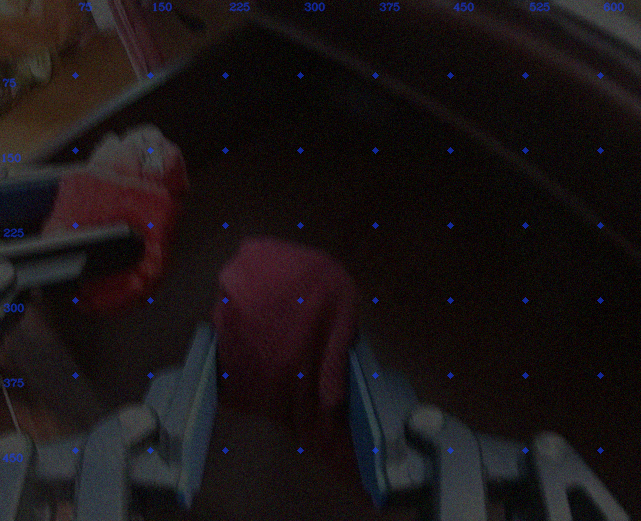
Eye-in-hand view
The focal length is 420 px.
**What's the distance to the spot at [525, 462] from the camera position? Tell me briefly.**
Roughly 0.072 m from the viewpoint.

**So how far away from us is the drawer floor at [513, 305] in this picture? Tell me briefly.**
The camera is 0.218 m from the drawer floor at [513, 305].

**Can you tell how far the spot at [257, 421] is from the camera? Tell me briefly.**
Roughly 0.200 m.

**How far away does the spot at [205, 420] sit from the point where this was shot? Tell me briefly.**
Estimated at 0.095 m.

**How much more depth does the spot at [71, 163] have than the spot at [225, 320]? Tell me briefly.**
Roughly 0.081 m.

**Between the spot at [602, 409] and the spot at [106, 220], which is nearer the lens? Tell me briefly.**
That would be the spot at [106, 220].

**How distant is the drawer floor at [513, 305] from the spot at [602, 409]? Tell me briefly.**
About 0.081 m.

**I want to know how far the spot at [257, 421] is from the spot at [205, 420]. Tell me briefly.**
approx 0.113 m

